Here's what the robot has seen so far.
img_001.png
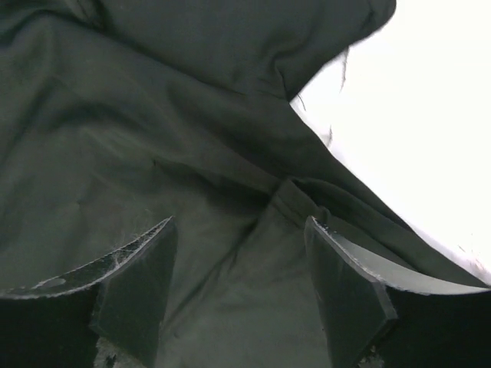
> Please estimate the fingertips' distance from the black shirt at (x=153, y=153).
Close to 84 millimeters.
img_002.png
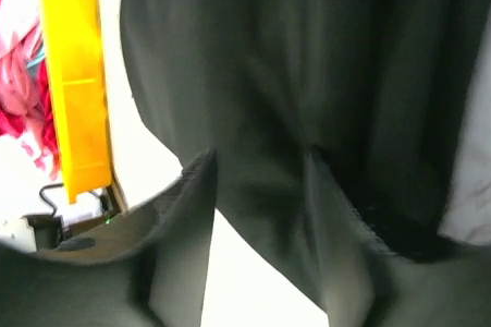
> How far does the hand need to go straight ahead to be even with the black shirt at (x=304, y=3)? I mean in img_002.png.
Approx. 29 millimeters.
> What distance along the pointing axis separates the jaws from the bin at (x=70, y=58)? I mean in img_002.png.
295 millimeters along the approach axis.
